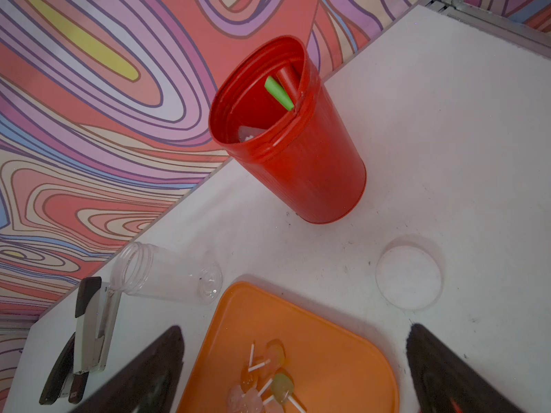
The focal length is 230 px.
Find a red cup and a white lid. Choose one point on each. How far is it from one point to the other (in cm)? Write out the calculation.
Red cup: at (292, 143), depth ≈ 18.1 cm
White lid: at (408, 277), depth ≈ 20.9 cm
Gap in the image plane ≈ 14.8 cm
Depth gap = 20.9 - 18.1 = 2.8 cm
Distance = √(gap in the image plane² + depth gap²) = √(14.8² + 2.8²) = 15.1 cm
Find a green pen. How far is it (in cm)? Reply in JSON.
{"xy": [278, 93], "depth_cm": 24.1}
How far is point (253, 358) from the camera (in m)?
0.263
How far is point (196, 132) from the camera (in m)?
0.438
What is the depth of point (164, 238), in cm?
46.6
